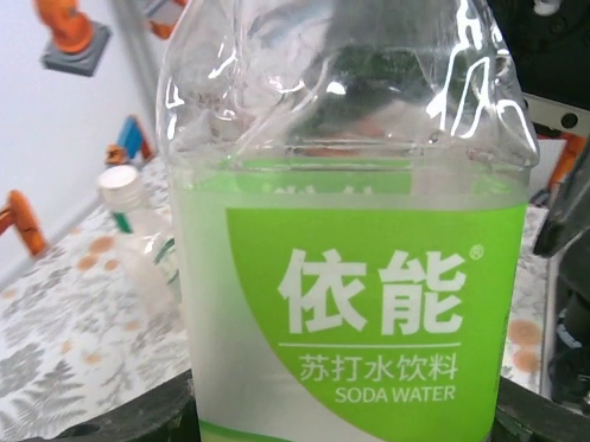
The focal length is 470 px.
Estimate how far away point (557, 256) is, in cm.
62.4
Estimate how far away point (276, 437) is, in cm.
7.1
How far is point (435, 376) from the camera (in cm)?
6.9
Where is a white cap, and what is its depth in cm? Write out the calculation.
Position in the image: (122, 190)
Edges: (114, 166), (129, 209)
Size in pixels = √((129 - 114)² + (209 - 166)²) = 46 px
Actual size ≈ 4.6 cm
Distance from the camera = focal length · actual size / size in pixels = 470 · 4.6 / 46 = 47.0 cm
